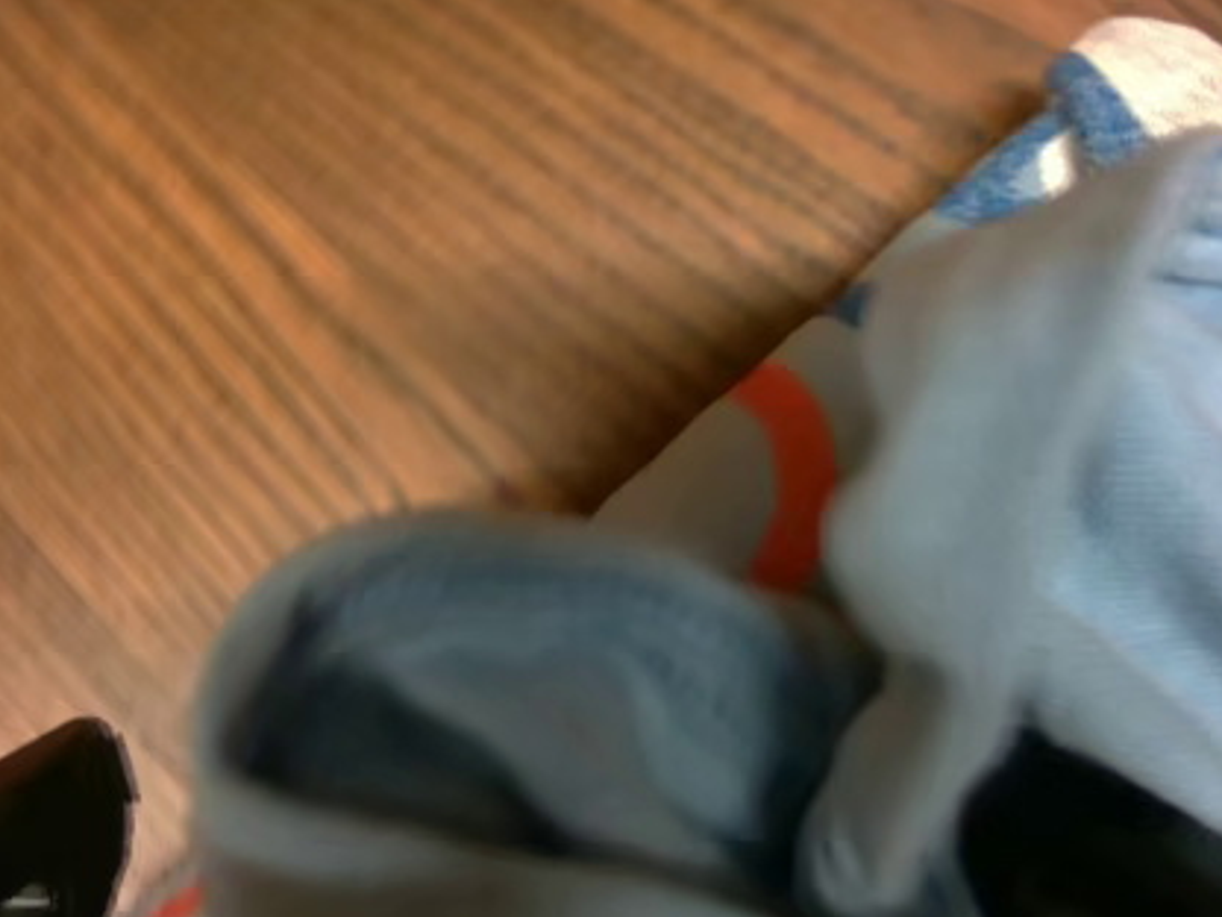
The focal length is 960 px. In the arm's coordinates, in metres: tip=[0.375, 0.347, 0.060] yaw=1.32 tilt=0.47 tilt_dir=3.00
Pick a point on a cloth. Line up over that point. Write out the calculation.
Cloth: pixel (1097, 310)
Going straight down, the gripper lands at: (552, 719)
Offset right in the image: about 0.051 m
Offset up in the image: about 0.045 m
Image right, in the arm's axes = (cos(yaw), sin(yaw)) = (cos(1.32), sin(1.32)) = (0.248, 0.969)
Image up, in the arm's axes = (-sin(yaw), cos(yaw)) = (-0.969, 0.248)
Move = offset right * image right + offset up * image up = 0.051 * (0.248, 0.969) + 0.045 * (-0.969, 0.248) = (-0.031, 0.061) m
New position = tip + move = (0.375, 0.347) + (-0.031, 0.061) = (0.344, 0.408) m
Distance to move = sqrt((-0.031)^2 + 0.061^2) = 0.068 m
Lined up before moving (within 0.02 m)? 0.068 >= 0.02, so no
